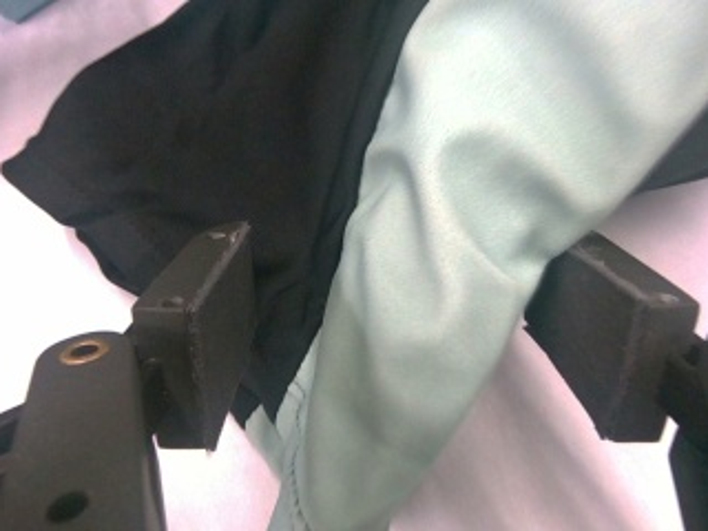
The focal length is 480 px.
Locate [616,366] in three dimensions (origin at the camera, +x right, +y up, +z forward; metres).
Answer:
(0.040, -0.015, 0.072)

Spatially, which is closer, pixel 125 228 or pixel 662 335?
pixel 662 335

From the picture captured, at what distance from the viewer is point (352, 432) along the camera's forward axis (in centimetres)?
8.4

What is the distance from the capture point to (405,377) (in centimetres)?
7.8

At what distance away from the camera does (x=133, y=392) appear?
0.06 m

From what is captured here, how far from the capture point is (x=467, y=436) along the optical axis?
0.13m

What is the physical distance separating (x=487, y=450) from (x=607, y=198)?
0.08 meters

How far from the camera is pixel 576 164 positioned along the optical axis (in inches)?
2.83

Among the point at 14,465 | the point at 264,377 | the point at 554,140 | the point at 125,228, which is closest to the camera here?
the point at 14,465

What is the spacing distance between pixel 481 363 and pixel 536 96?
0.04 m

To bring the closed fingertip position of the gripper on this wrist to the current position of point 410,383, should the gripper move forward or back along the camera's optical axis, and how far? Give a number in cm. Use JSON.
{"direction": "back", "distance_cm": 3.5}

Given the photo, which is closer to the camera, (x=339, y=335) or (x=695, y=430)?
(x=695, y=430)

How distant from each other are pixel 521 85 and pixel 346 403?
59mm

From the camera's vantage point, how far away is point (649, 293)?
0.07m

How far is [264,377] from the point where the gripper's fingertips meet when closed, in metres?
0.05

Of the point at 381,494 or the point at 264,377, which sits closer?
the point at 381,494

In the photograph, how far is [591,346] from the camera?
0.256ft

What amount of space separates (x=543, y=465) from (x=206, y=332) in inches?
3.60

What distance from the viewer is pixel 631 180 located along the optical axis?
7.2 cm

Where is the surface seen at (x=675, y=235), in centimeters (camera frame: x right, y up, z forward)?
(8.9, 0.8, 13.2)

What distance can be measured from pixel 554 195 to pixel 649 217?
8.1 cm

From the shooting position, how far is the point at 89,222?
162 millimetres

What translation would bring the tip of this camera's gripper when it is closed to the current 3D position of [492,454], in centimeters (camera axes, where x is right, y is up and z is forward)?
(2.6, -4.2, 1.0)

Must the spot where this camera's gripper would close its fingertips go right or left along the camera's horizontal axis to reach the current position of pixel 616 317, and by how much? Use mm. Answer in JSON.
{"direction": "right", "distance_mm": 30}

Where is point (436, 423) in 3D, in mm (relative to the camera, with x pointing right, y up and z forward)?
(14, -26, 78)

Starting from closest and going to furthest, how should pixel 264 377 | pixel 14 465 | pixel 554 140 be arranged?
1. pixel 14 465
2. pixel 554 140
3. pixel 264 377
